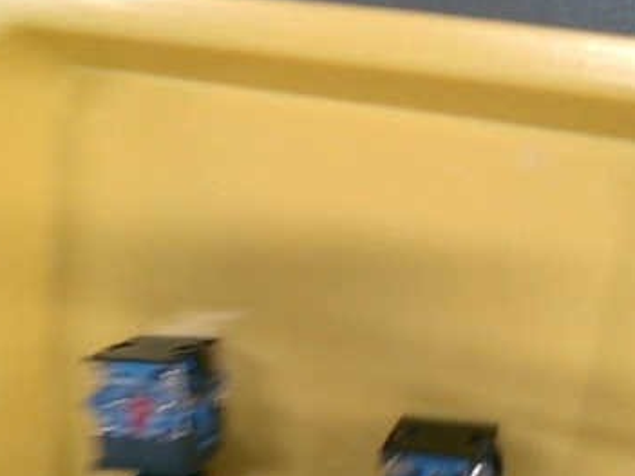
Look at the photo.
1. How far does pixel (35,304) sit from the tray seen at (377,154)? I need it in centimeters.
13.4
2. What's the z-distance of pixel (471,418) from the camera? I need it in centimeters.
21.9
3. What depth would a depth sensor at the camera report for the tray seen at (377,154)? I need it in centimeters.
21.6
4. Note to self: check how much farther pixel (35,304) is from the camera than pixel (377,120). I need it in centimeters.
4.0
5. Is it pixel (138,277) or pixel (556,151) that's farther from the camera?
pixel (138,277)
6. From this vantage point, how far off is pixel (91,473)? I need it in centimeters.
26.6
